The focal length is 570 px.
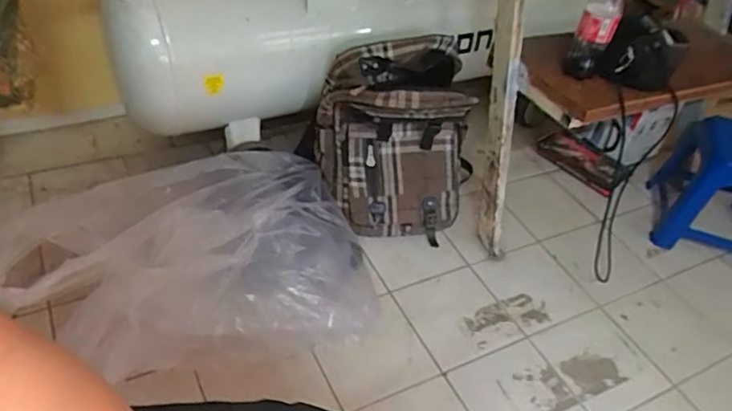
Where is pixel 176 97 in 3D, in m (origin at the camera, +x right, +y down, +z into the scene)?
(-0.350, -0.200, 1.057)

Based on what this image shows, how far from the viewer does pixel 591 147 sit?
1.493 m

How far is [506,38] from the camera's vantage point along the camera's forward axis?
105.1 cm

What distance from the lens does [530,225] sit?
130.2 cm

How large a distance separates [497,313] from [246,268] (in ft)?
1.631

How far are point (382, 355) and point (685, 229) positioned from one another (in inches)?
29.09

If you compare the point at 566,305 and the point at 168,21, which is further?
the point at 566,305

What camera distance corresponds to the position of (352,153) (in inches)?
45.90

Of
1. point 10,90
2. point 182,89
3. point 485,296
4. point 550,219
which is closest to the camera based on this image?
point 10,90

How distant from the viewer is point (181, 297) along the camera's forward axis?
2.795 feet

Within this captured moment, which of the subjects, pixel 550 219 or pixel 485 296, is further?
pixel 550 219

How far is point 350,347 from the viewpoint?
3.367 ft

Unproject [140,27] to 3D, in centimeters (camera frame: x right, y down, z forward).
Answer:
(-38.5, -30.4, 97.6)

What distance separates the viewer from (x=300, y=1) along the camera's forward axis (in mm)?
1077

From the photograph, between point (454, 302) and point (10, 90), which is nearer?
point (10, 90)

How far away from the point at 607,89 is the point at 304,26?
0.571 metres

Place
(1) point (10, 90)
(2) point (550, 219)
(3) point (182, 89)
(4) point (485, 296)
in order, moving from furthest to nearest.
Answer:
(2) point (550, 219), (4) point (485, 296), (3) point (182, 89), (1) point (10, 90)

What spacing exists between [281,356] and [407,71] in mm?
564

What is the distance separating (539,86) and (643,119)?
0.442 metres

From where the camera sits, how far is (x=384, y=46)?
107.0cm

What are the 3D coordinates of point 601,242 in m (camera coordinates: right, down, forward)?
(0.503, 0.080, 1.217)

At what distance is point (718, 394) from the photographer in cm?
101.8

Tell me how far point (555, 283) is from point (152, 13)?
92.6 cm
